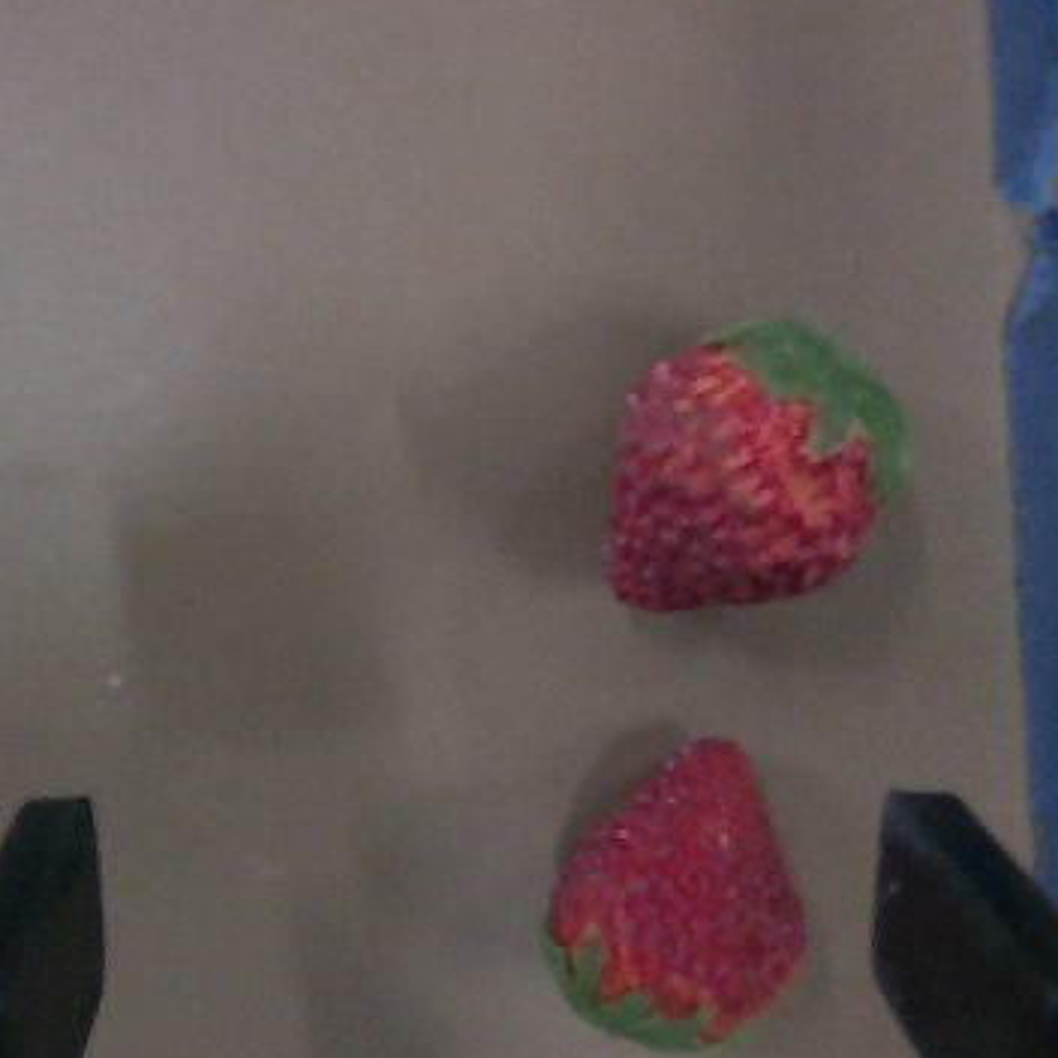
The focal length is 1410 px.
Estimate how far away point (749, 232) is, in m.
0.173
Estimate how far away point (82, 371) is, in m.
0.174
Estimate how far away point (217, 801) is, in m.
0.189
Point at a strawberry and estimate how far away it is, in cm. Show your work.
Location: (764, 446)
Endpoints: (613, 474), (907, 448)
Apparent size = √((907 - 613)² + (474 - 448)²) = 295 px
Actual size ≈ 3.2 cm
Distance from the camera = focal length · actual size / apparent size = 1410 · 3.2 / 295 = 15.3 cm
